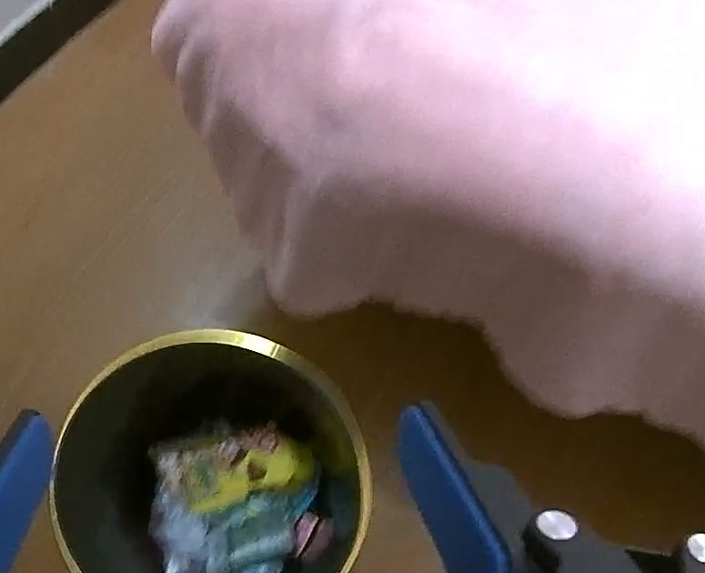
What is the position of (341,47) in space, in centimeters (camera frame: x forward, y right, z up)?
(33.1, -0.2, 15.0)

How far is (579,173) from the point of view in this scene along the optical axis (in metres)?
0.294

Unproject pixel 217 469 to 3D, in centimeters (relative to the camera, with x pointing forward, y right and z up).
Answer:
(52.4, -12.8, -18.4)

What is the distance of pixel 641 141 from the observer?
303 mm

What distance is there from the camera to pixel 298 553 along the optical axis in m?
0.533

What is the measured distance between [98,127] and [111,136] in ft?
0.113

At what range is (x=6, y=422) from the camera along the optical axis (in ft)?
1.959

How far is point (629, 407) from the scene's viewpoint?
0.426 meters

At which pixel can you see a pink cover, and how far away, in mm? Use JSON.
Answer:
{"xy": [590, 89], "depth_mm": 323}

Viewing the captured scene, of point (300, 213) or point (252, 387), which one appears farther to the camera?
point (252, 387)

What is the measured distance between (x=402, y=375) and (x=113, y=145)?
0.545 metres

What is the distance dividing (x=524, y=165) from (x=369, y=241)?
0.124 m

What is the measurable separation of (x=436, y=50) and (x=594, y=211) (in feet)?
0.448

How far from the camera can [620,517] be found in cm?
63.0

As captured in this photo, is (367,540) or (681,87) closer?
(681,87)

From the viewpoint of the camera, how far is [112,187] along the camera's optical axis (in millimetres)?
751

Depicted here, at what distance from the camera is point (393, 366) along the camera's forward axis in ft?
2.249

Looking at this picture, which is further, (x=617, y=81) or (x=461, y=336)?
(x=461, y=336)
